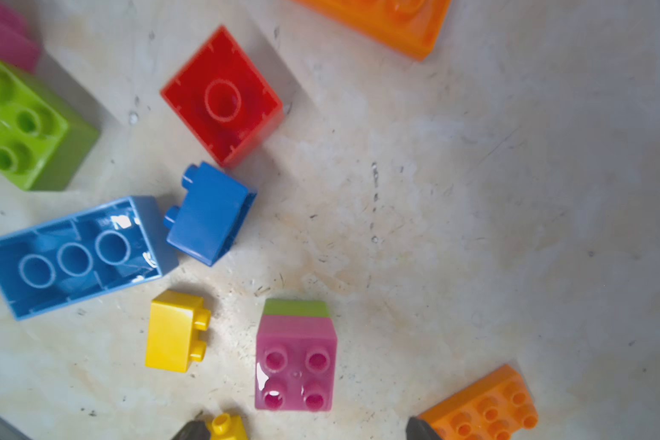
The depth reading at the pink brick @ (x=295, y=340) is 11.1 cm.
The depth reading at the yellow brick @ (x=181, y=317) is 12.9 cm.
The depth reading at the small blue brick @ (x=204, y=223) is 10.5 cm.
